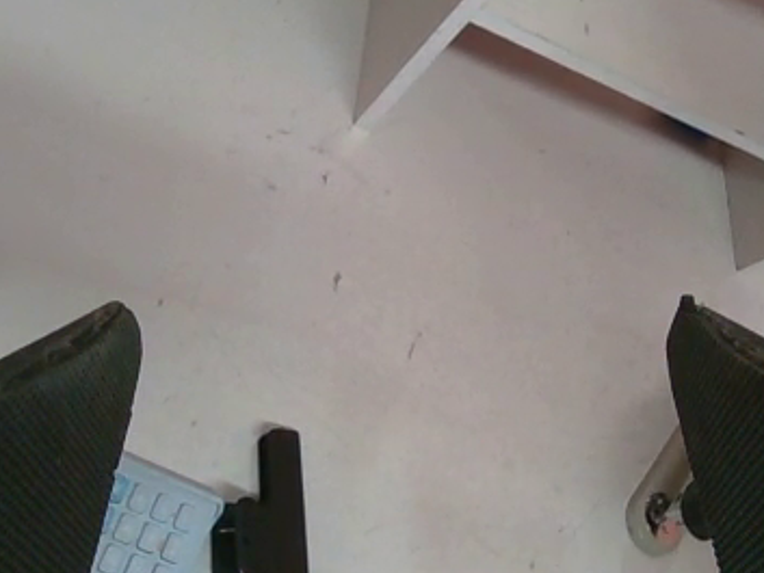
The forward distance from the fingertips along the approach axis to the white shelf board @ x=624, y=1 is 33 cm.
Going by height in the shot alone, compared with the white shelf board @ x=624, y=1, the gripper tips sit lower.
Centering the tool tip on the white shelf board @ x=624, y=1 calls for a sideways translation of 13 cm right.
